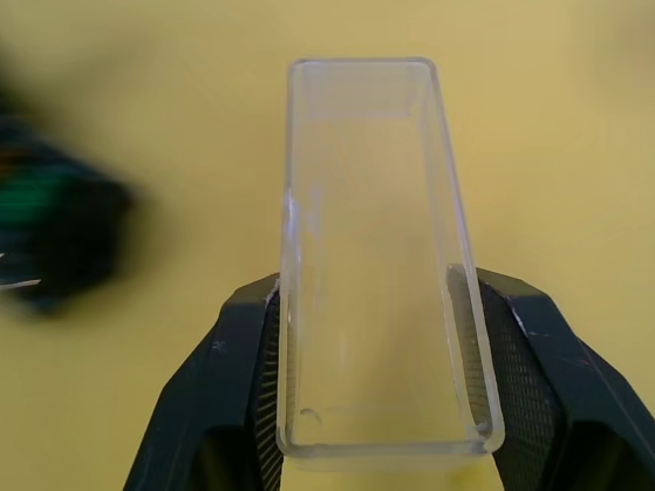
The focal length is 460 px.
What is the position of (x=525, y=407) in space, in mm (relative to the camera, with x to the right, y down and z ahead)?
(29, 24, 67)

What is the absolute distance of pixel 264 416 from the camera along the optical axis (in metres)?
0.066

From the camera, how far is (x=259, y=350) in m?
0.068

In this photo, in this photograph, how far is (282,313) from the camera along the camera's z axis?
8.2 cm

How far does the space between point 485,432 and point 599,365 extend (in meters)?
0.021

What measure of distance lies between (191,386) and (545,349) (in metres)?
0.050

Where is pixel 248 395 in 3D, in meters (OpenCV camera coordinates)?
(-0.011, 0.020, 0.062)

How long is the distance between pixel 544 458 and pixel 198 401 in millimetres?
48

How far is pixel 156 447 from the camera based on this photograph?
5.8 centimetres

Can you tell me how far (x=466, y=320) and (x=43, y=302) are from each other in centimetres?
11.4

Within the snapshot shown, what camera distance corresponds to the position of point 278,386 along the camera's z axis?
75 millimetres

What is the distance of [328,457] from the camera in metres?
0.079

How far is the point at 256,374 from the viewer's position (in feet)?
0.212

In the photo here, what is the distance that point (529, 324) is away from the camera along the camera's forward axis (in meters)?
0.069
